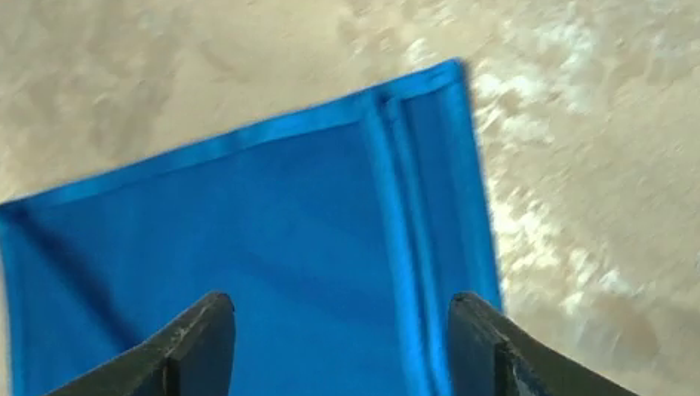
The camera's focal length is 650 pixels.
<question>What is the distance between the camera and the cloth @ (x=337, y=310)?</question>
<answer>233 millimetres</answer>
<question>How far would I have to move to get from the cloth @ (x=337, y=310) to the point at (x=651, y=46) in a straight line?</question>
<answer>132 millimetres</answer>
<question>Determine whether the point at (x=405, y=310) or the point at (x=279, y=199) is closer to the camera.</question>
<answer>The point at (x=405, y=310)</answer>
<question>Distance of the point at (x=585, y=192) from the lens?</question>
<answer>188 millimetres</answer>
